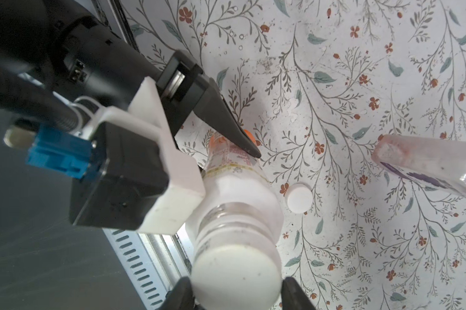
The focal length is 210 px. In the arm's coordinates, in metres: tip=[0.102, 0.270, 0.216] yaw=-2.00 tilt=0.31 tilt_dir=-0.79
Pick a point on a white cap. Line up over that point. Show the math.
White cap: pixel (236, 272)
Where the gripper would land: (238, 290)
Offset right in the picture ≈ -0.001 m
Offset up in the picture ≈ 0.015 m
Picture right, in the arm's axes = (cos(yaw), sin(yaw)) = (cos(-2.00), sin(-2.00)) = (-0.416, -0.909)
Picture up, in the arm's axes = (-sin(yaw), cos(yaw)) = (0.909, -0.416)
Move = offset right × picture right + offset up × picture up = -0.001 × (-0.416, -0.909) + 0.015 × (0.909, -0.416) = (0.014, -0.005) m
Target = tip + move = (0.102, 0.270) + (0.014, -0.005) = (0.116, 0.265) m
Distance to move = √(0.014² + (-0.005)²) = 0.015 m
Lined up before the move (within 0.02 m)? 0.015 < 0.02, so yes
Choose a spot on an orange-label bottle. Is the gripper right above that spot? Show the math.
Orange-label bottle: pixel (241, 202)
Where the gripper would land: (238, 290)
Offset right in the picture ≈ 0.003 m
Offset up in the picture ≈ 0.033 m
Picture right, in the arm's axes = (cos(yaw), sin(yaw)) = (cos(-2.00), sin(-2.00)) = (-0.416, -0.909)
Picture up, in the arm's axes = (-sin(yaw), cos(yaw)) = (0.909, -0.416)
Move = offset right × picture right + offset up × picture up = 0.003 × (-0.416, -0.909) + 0.033 × (0.909, -0.416) = (0.029, -0.016) m
Target = tip + move = (0.102, 0.270) + (0.029, -0.016) = (0.131, 0.254) m
Distance to move = √(0.029² + (-0.016)²) = 0.033 m
Lined up (within 0.02 m)? 0.033 ≥ 0.02, so no
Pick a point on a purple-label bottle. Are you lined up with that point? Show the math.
Purple-label bottle: pixel (447, 172)
Where the gripper would land: (238, 290)
Offset right in the picture ≈ 0.220 m
Offset up in the picture ≈ 0.030 m
Picture right, in the arm's axes = (cos(yaw), sin(yaw)) = (cos(-2.00), sin(-2.00)) = (-0.416, -0.909)
Picture up, in the arm's axes = (-sin(yaw), cos(yaw)) = (0.909, -0.416)
Move = offset right × picture right + offset up × picture up = 0.220 × (-0.416, -0.909) + 0.030 × (0.909, -0.416) = (-0.064, -0.212) m
Target = tip + move = (0.102, 0.270) + (-0.064, -0.212) = (0.038, 0.058) m
Distance to move = √((-0.064)² + (-0.212)²) = 0.221 m
Lined up (within 0.02 m)? 0.221 ≥ 0.02, so no
